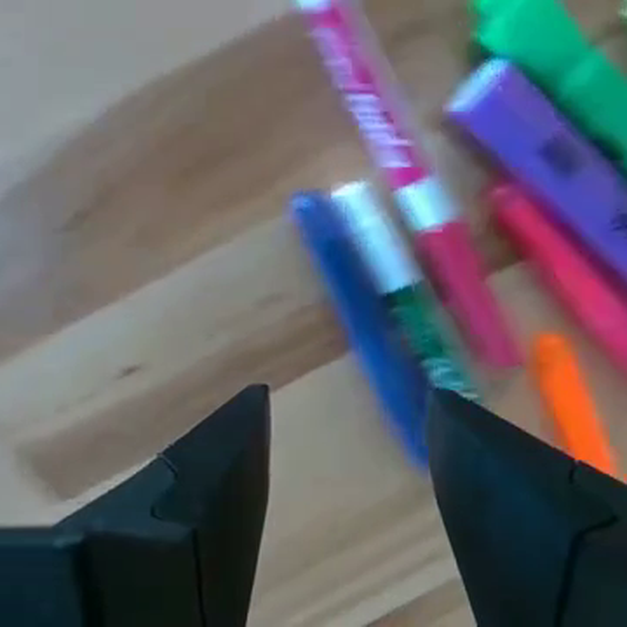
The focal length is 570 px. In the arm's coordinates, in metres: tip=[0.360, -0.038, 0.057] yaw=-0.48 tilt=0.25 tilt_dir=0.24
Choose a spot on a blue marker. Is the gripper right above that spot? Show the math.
Blue marker: at (394, 375)
Spot straight below the gripper: (307, 352)
Offset right in the image ≈ 0.023 m
Offset up in the image ≈ -0.006 m
Image right, in the arm's axes = (cos(yaw), sin(yaw)) = (cos(-0.48), sin(-0.48)) = (0.887, -0.462)
Image up, in the arm's axes = (-sin(yaw), cos(yaw)) = (0.462, 0.887)
Move = offset right × image right + offset up × image up = 0.023 × (0.887, -0.462) + (-0.006) × (0.462, 0.887) = (0.018, -0.016) m
Goal = tip + move = (0.360, -0.038) + (0.018, -0.016) = (0.378, -0.054) m
Length of the move = √(0.018² + (-0.016)²) = 0.024 m
Lined up (within 0.02 m)? 0.024 ≥ 0.02, so no
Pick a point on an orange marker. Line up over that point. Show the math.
Orange marker: at (568, 399)
Spot straight below the gripper: (307, 352)
Offset right in the image ≈ 0.077 m
Offset up in the image ≈ -0.016 m
Image right, in the arm's axes = (cos(yaw), sin(yaw)) = (cos(-0.48), sin(-0.48)) = (0.887, -0.462)
Image up, in the arm's axes = (-sin(yaw), cos(yaw)) = (0.462, 0.887)
Move = offset right × image right + offset up × image up = 0.077 × (0.887, -0.462) + (-0.016) × (0.462, 0.887) = (0.061, -0.050) m
Goal = tip + move = (0.360, -0.038) + (0.061, -0.050) = (0.421, -0.088) m
Length of the move = √(0.061² + (-0.050)²) = 0.079 m
Lined up to begin with (within 0.02 m)? 0.079 ≥ 0.02, so no
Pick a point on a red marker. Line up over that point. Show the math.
Red marker: at (340, 33)
Spot straight below the gripper: (307, 352)
Offset right in the image ≈ 0.008 m
Offset up in the image ≈ 0.083 m
Image right, in the arm's axes = (cos(yaw), sin(yaw)) = (cos(-0.48), sin(-0.48)) = (0.887, -0.462)
Image up, in the arm's axes = (-sin(yaw), cos(yaw)) = (0.462, 0.887)
Move = offset right × image right + offset up × image up = 0.008 × (0.887, -0.462) + 0.083 × (0.462, 0.887) = (0.045, 0.070) m
Goal = tip + move = (0.360, -0.038) + (0.045, 0.070) = (0.405, 0.032) m
Length of the move = √(0.045² + 0.070²) = 0.083 m
Lined up to begin with (within 0.02 m)? 0.083 ≥ 0.02, so no
